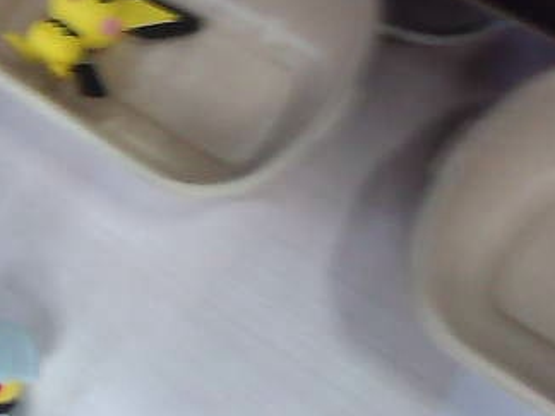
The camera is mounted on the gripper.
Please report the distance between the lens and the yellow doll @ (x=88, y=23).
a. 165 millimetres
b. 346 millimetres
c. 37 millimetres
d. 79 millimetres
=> b. 346 millimetres
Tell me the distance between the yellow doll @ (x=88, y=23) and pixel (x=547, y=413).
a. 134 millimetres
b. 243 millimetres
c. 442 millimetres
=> b. 243 millimetres
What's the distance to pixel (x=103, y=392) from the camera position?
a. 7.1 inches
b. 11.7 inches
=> b. 11.7 inches
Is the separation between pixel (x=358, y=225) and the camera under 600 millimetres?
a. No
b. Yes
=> b. Yes
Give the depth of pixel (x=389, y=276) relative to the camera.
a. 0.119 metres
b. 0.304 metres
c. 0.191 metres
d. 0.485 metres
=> b. 0.304 metres
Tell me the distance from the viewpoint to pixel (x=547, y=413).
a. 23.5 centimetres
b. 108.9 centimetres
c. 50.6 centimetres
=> a. 23.5 centimetres
